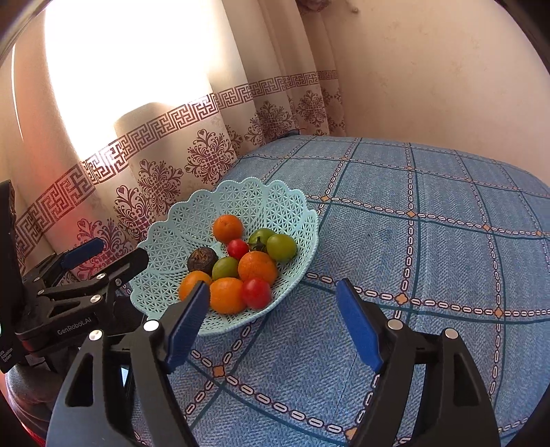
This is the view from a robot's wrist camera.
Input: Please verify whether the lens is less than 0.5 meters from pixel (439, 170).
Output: Yes.
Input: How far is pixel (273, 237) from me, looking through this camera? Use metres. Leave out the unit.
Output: 0.209
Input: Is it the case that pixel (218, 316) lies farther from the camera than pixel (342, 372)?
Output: Yes.
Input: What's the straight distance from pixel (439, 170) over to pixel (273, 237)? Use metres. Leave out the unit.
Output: 0.341
